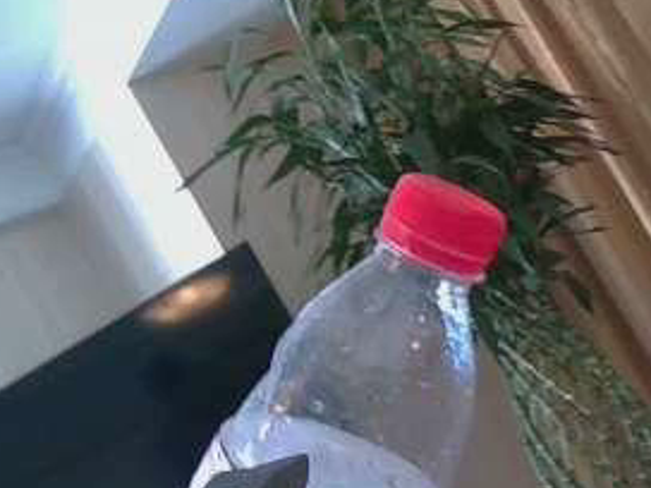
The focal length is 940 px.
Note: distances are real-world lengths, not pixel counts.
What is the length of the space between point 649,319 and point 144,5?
1.654 m

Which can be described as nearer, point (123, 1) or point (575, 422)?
point (575, 422)

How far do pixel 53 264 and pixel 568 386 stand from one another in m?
2.063

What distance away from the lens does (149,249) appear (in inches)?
123.08

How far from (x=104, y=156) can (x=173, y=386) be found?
938 mm

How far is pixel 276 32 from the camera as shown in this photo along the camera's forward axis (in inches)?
123.22

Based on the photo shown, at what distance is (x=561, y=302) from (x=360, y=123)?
2.088 feet

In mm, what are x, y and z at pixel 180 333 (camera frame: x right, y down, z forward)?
(-368, 236, 2554)

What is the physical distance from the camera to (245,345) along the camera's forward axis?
2530mm

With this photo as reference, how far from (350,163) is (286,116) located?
0.634 ft

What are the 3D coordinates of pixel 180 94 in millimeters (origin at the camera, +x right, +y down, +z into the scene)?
(-425, -454, 2965)

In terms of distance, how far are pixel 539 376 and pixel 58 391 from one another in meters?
1.262

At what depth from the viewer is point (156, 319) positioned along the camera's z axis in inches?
101.07

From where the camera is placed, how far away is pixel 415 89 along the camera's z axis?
2109 mm

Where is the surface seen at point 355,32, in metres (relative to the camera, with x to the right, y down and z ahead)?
(0.077, -0.504, 2.255)

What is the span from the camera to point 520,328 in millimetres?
2098

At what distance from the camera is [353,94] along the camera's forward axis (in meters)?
2.054

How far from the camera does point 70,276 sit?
11.377 ft

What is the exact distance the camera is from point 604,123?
2.538 metres
